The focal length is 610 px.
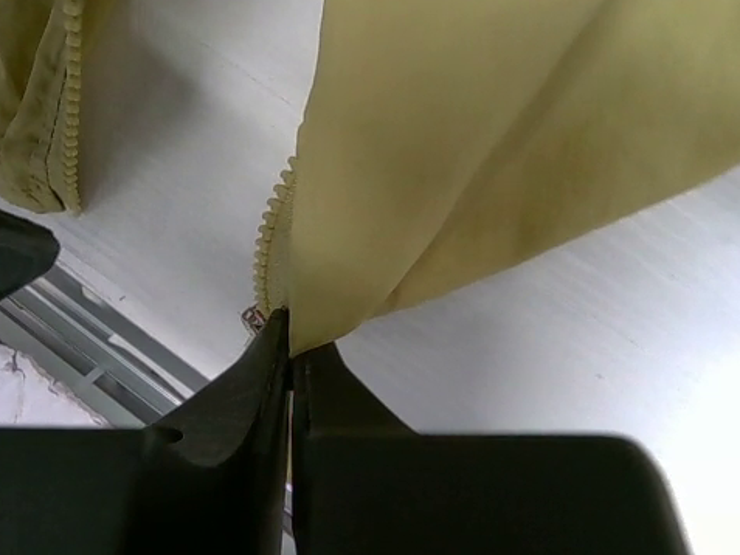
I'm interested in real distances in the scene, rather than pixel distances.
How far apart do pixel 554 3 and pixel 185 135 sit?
9.7 centimetres

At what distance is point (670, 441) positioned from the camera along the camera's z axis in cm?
15.1

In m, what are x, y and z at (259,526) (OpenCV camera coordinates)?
(-0.011, 0.026, 0.062)

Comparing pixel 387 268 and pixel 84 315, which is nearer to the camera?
pixel 387 268

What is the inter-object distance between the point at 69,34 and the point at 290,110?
56 millimetres

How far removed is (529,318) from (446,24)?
0.232ft

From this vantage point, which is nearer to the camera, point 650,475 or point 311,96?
point 650,475

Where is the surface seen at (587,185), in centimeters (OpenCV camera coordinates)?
(4.5, -1.9, 13.0)

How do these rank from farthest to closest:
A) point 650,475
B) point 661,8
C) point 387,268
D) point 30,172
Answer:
point 30,172
point 387,268
point 661,8
point 650,475

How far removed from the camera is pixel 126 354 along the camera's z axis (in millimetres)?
202

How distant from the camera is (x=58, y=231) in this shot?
19.0 centimetres

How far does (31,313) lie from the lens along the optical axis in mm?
210

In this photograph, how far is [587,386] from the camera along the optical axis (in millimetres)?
152

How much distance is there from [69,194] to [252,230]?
0.057m

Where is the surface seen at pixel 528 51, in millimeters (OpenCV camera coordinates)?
(32, -46, 124)

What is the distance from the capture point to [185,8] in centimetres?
14.7

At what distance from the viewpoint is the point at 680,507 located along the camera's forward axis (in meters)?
0.157

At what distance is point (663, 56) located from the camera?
11.8 centimetres

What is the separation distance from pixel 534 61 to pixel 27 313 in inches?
7.43

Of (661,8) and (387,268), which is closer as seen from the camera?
(661,8)

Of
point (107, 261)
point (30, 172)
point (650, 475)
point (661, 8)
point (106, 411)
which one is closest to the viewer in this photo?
point (650, 475)

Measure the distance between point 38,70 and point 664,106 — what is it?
0.147 m

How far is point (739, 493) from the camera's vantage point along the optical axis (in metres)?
0.150
